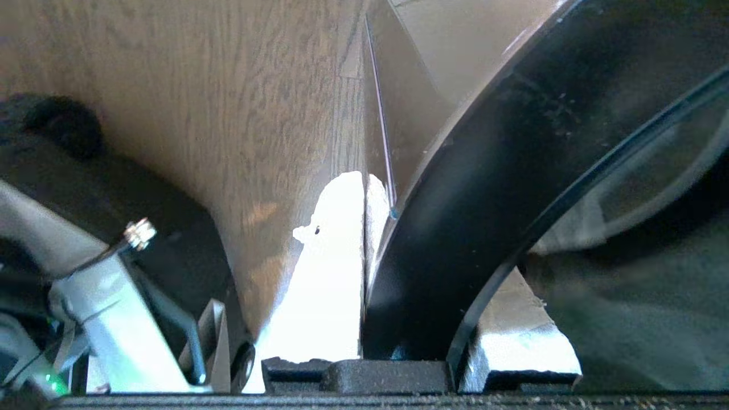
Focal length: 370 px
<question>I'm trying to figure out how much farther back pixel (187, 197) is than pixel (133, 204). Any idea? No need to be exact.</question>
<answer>132 mm.</answer>
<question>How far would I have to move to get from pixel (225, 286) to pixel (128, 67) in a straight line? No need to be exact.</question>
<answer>395 mm.</answer>
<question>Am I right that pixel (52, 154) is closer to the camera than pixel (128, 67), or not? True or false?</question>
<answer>True.</answer>
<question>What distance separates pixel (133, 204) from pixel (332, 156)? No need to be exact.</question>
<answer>288 mm.</answer>
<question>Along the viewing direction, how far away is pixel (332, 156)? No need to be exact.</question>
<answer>591 mm.</answer>
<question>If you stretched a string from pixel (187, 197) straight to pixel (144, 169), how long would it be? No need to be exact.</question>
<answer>80 mm.</answer>
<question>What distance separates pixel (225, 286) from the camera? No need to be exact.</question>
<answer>683 mm.</answer>
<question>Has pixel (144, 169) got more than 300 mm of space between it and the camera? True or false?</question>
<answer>True.</answer>
